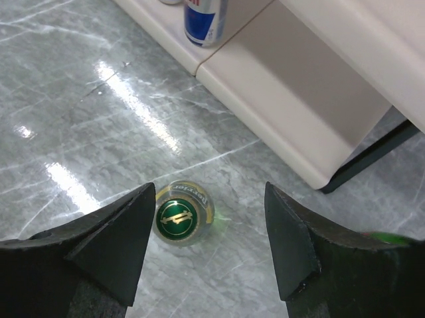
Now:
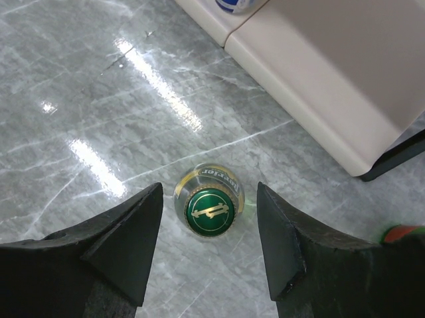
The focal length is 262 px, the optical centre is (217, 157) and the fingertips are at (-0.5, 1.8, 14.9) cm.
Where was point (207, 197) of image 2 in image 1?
[173, 205]
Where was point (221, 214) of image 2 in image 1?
[186, 220]
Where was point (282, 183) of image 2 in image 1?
[251, 198]
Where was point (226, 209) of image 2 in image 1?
[190, 216]
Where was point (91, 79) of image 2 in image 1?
[71, 106]
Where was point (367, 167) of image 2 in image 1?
[326, 180]
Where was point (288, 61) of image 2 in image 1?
[252, 88]
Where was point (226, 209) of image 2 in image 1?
[190, 215]
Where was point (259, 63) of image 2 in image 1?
[227, 90]
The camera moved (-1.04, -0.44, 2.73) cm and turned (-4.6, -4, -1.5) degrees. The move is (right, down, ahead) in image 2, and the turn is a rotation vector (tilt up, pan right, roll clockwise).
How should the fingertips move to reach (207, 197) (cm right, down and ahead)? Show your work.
In image 1: (173, 205)
Lens distortion: small
With the camera's turn undone = (173, 205) rotated by (4.6, 4, 1.5) degrees = (191, 182)
Disparity in x = 191 - 207 = -16 px
Pixels from centre = 191 - 217 = -26 px
Depth = (focal length * move right - pixels from centre * move ahead) / disparity = (262 * (-1.04) - (-26) * 2.73) / (-16) = (-272.48 - (-70.98)) / (-16) = -201.5 / (-16) = 12.6 cm
Right of the camera = (x - centre x) * depth / focal length = (207 - 217) * 12.6 / 262 = -0.5 cm
Down from the camera = (y - centre y) * depth / focal length = (197 - 157) * 12.6 / 262 = 1.9 cm
From the fingertips = (right, down, depth) - fingertips = (-0.5, 1.9, 12.6) - (-0.5, 1.8, 14.9) = (0.0, 0.1, -2.3) cm
Between the fingers? maybe
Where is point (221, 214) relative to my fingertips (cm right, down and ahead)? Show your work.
In image 1: (186, 220)
Lens distortion: small
With the camera's turn undone = (186, 220) rotated by (4.6, 4, 1.5) degrees = (203, 197)
Disparity in x = 203 - 221 = -18 px
Pixels from centre = 203 - 217 = -14 px
Depth = (focal length * move right - pixels from centre * move ahead) / disparity = (262 * (-1.04) - (-14) * 2.73) / (-18) = (-272.48 - (-38.22)) / (-18) = -234.26 / (-18) = 13.0 cm
Right of the camera = (x - centre x) * depth / focal length = (221 - 217) * 13.0 / 262 = 0.2 cm
Down from the camera = (y - centre y) * depth / focal length = (214 - 157) * 13.0 / 262 = 2.8 cm
From the fingertips = (right, down, depth) - fingertips = (0.2, 2.8, 13.0) - (-0.5, 1.8, 14.9) = (0.7, 1.0, -1.9) cm
Between the fingers? yes
